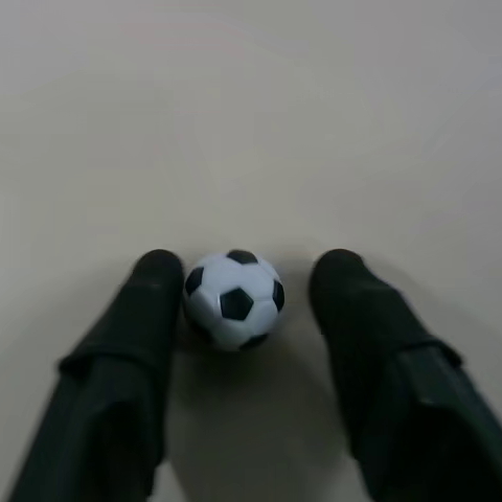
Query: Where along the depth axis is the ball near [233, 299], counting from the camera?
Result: The ball near [233, 299] sits about 8.6 centimetres away.
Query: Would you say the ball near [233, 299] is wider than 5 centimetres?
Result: no
